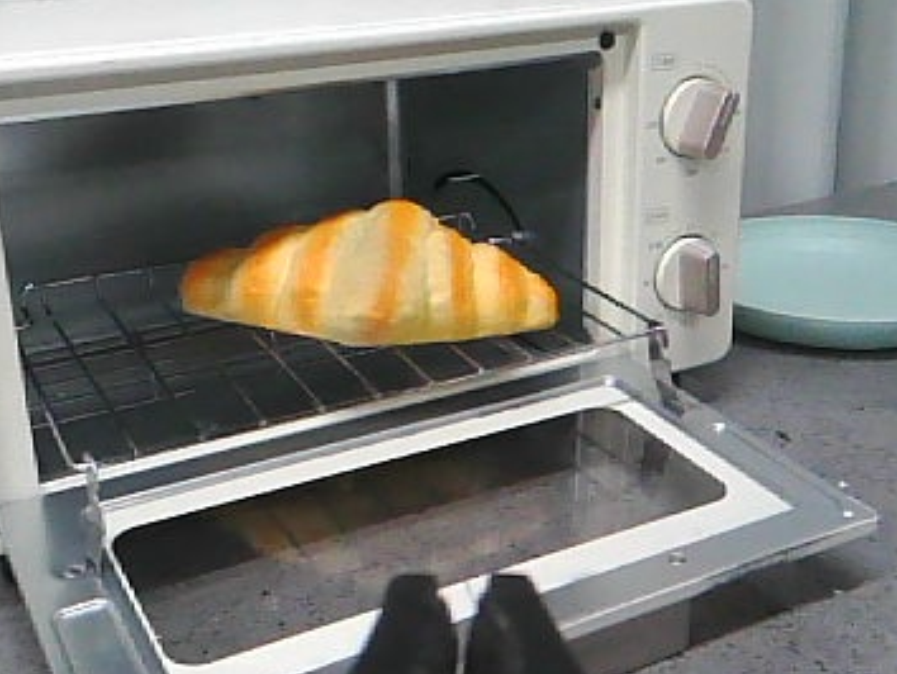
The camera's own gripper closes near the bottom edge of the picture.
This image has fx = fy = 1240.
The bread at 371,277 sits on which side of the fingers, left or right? left
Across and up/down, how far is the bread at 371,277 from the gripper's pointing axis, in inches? 1 left; 3 down
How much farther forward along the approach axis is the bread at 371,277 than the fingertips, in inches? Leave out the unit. 14
